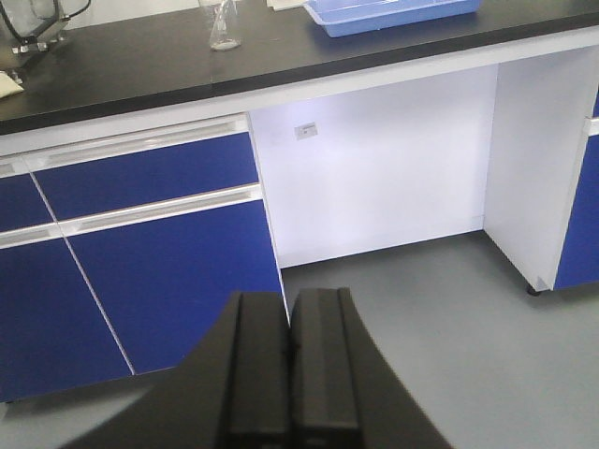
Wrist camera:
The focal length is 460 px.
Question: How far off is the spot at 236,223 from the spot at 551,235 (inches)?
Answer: About 29.6in

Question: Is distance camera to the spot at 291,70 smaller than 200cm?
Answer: Yep

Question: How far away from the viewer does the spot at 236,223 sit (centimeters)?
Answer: About 91.6cm

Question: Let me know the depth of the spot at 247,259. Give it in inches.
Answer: About 38.1in

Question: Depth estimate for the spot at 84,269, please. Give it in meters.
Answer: About 0.916m

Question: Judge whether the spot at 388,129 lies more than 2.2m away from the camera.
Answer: Nope

